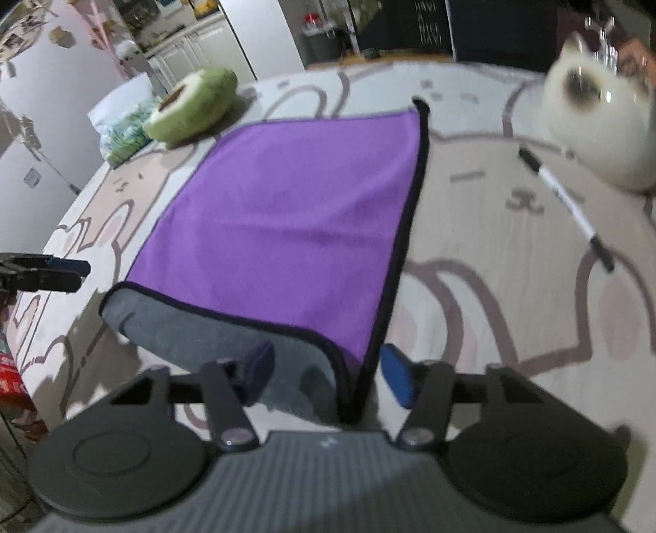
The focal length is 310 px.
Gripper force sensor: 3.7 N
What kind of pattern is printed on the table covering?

It has cartoon animals with long ears, drawn with brown outlines.

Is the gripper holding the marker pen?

No, the marker is lying on the table away from the gripper.

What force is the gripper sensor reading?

The gripper force sensor reads 3.7 N.

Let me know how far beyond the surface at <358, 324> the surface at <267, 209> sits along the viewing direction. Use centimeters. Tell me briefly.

Just about 8.3 cm.

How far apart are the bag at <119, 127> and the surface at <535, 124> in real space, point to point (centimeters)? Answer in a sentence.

The distance is about 75.2 cm.

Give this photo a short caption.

Robot gripper facing a folded cloth

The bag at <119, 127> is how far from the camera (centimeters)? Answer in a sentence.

That's 49.1 cm.

